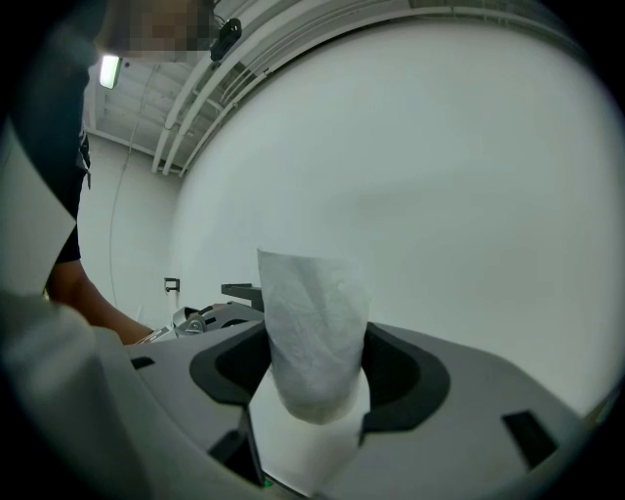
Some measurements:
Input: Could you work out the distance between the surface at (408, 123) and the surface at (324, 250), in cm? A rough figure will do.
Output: roughly 32 centimetres
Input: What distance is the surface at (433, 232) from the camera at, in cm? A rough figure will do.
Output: Estimated at 19 centimetres.
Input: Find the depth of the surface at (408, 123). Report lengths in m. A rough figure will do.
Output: The camera is 0.22 metres from the surface at (408, 123).
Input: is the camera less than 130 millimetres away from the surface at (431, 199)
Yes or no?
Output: No
